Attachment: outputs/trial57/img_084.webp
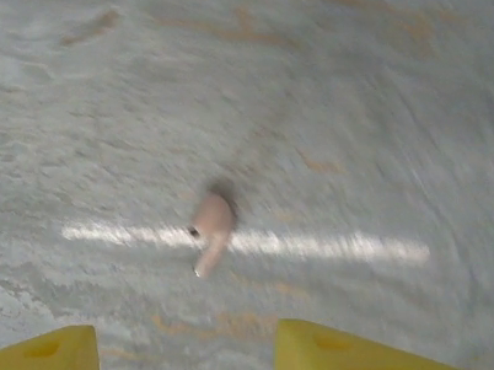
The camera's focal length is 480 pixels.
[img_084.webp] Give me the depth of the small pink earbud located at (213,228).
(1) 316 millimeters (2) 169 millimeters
(2)
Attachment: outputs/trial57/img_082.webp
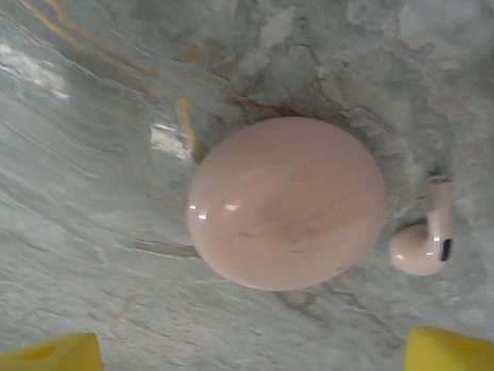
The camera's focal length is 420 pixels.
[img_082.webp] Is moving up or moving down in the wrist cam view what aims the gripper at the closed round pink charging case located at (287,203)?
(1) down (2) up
(2)
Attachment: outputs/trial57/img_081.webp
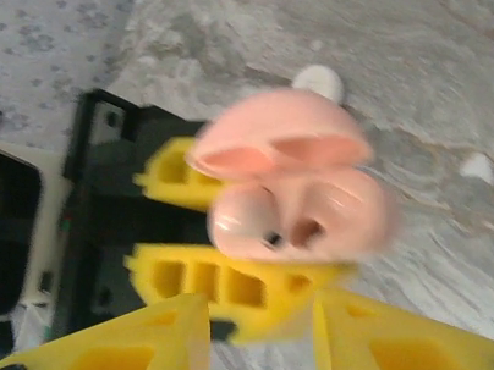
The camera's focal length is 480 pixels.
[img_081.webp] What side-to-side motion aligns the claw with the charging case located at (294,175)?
right: 9 millimeters
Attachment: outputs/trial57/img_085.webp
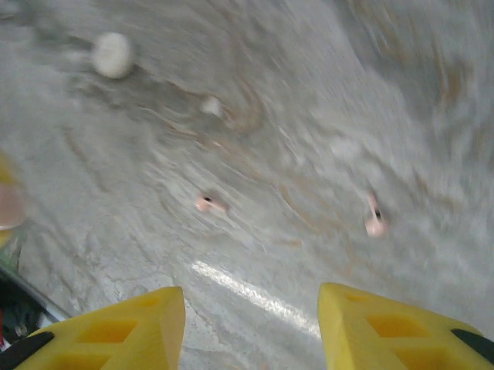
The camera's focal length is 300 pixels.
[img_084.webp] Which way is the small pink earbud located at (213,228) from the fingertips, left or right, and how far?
right: 10 millimeters
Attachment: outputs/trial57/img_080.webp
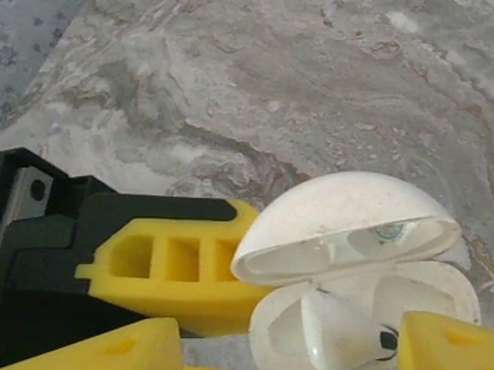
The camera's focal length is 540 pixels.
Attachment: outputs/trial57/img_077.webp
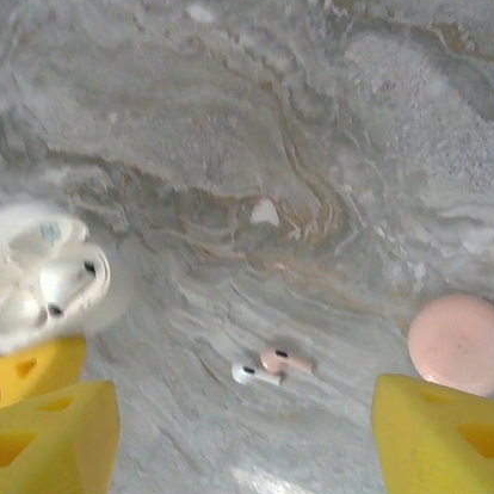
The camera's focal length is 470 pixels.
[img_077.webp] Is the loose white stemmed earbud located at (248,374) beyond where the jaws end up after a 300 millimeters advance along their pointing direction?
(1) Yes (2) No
(2)
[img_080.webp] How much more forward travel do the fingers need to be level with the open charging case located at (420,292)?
16 millimeters
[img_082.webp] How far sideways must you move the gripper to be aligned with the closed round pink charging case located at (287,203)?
right: 8 millimeters
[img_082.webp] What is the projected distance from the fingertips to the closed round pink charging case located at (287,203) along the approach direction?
14 millimeters
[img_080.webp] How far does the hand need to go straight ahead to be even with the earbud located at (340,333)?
5 millimeters
